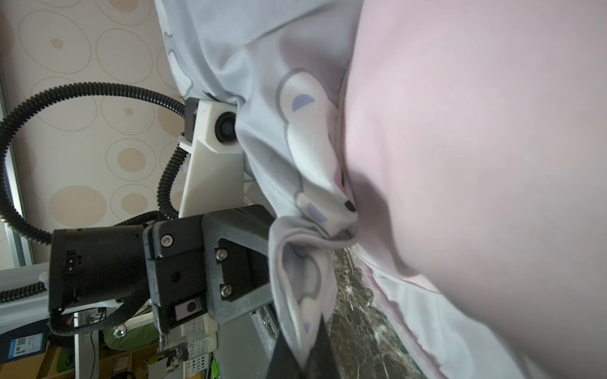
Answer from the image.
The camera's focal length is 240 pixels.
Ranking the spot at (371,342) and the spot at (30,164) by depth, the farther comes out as the spot at (30,164).
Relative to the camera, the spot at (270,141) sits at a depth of 10.7cm.
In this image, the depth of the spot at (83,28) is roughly 46.7cm.
